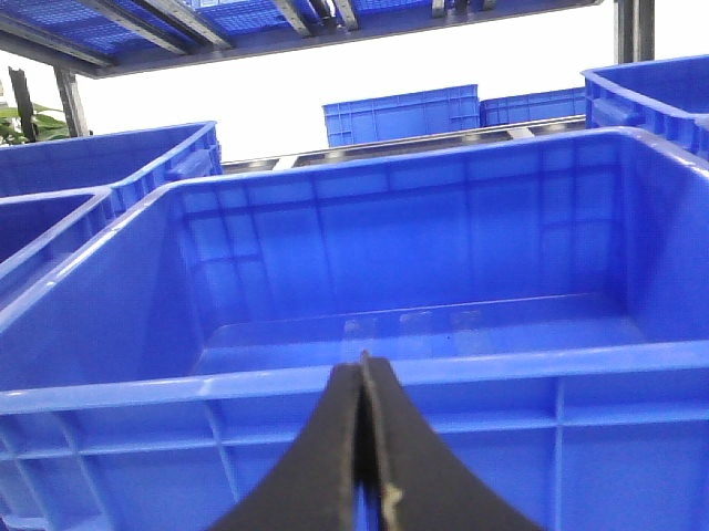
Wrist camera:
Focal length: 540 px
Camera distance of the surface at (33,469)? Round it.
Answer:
10 in
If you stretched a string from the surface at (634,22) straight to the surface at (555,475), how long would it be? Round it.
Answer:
77 in
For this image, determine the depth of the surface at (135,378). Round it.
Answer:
16 in
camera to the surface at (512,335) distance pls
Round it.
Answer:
19 in
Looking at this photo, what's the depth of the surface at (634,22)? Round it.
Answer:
71 in
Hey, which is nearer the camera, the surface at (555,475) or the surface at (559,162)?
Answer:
The surface at (555,475)
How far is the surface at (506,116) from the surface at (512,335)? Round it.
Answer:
59 in
